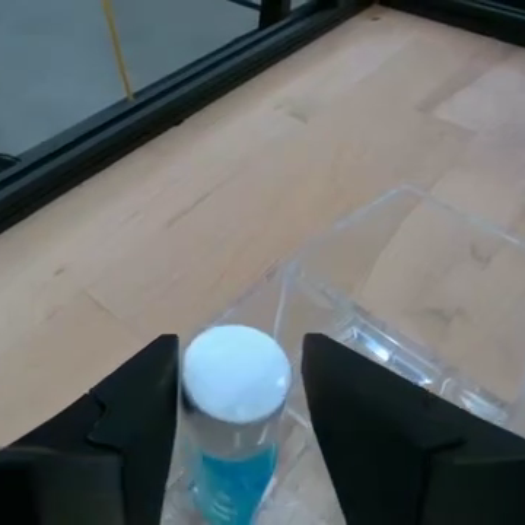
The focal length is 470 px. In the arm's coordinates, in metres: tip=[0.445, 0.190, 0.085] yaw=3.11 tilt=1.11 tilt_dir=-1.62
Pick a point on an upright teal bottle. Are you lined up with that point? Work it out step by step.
Upright teal bottle: at (234, 371)
Where the gripper would land, going straight down: (238, 349)
Gap right in the picture ~ -0.004 m
Gap up in the picture ~ -0.013 m
Picture right, in the arm's axes = (cos(yaw), sin(yaw)) = (cos(3.11), sin(3.11)) = (-1.000, 0.032)
Picture up, in the arm's axes = (-sin(yaw), cos(yaw)) = (-0.032, -1.000)
Move = gap right * picture right + gap up * picture up = -0.004 * (-1.000, 0.032) + (-0.013) * (-0.032, -1.000) = (0.004, 0.013) m
Goal = tip + move = (0.445, 0.190) + (0.004, 0.013) = (0.449, 0.203) m
Length of the move = sqrt(0.004**2 + 0.013**2) = 0.014 m
Lined up (within 0.02 m)? 0.014 < 0.02, so yes
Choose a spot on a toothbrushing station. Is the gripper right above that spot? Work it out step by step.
Toothbrushing station: at (438, 315)
Where the gripper would land, going straight down: (238, 349)
Gap right in the picture ~ 0.105 m
Gap up in the picture ~ 0.072 m
Picture right, in the arm's axes = (cos(yaw), sin(yaw)) = (cos(3.11), sin(3.11)) = (-1.000, 0.032)
Picture up, in the arm's axes = (-sin(yaw), cos(yaw)) = (-0.032, -1.000)
Move = gap right * picture right + gap up * picture up = 0.105 * (-1.000, 0.032) + 0.072 * (-0.032, -1.000) = (-0.107, -0.069) m
Goal = tip + move = (0.445, 0.190) + (-0.107, -0.069) = (0.338, 0.121) m
Length of the move = sqrt((-0.107)**2 + (-0.069)**2) = 0.127 m
Lined up (within 0.02 m)? 0.127 >= 0.02, so no
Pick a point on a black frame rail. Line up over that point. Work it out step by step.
Black frame rail: at (15, 215)
Where the gripper would land, going straight down: (238, 349)
Gap right in the picture ~ -0.106 m
Gap up in the picture ~ 0.136 m
Picture right, in the arm's axes = (cos(yaw), sin(yaw)) = (cos(3.11), sin(3.11)) = (-1.000, 0.032)
Picture up, in the arm's axes = (-sin(yaw), cos(yaw)) = (-0.032, -1.000)
Move = gap right * picture right + gap up * picture up = -0.106 * (-1.000, 0.032) + 0.136 * (-0.032, -1.000) = (0.102, -0.139) m
Goal = tip + move = (0.445, 0.190) + (0.102, -0.139) = (0.547, 0.051) m
Length of the move = sqrt(0.102**2 + (-0.139)**2) = 0.172 m
Already lined up (within 0.02 m)? 0.172 >= 0.02, so no
